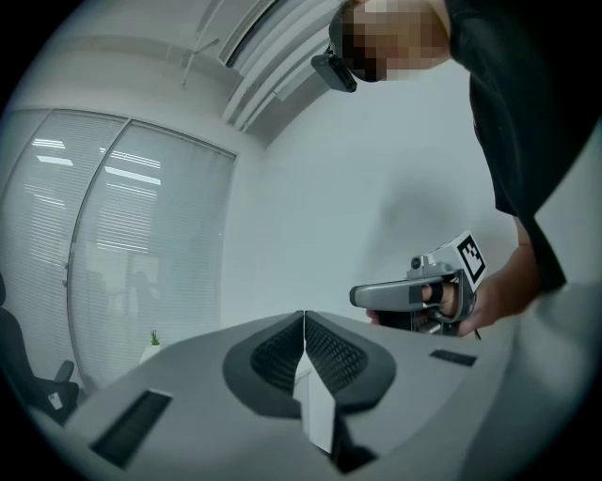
dist point x=258, y=231 to point x=235, y=196, in inches? Tell me briefly.
Roughly 15.3 inches.
Estimate how far from the lens point x=235, y=196 is. I need it in inches. Tell me briefly.
47.3 inches from the camera.
Can you tell if point x=308, y=127 is more than 70 inches away from the camera?
no
Find the distance between point x=266, y=133 and the camera. I need it in inches. Tell me briefly.
It's 66.2 inches away.
Now find how far point x=308, y=127 is from point x=266, y=133. I need it in inches. Tell me briefly.
I get 37.9 inches.
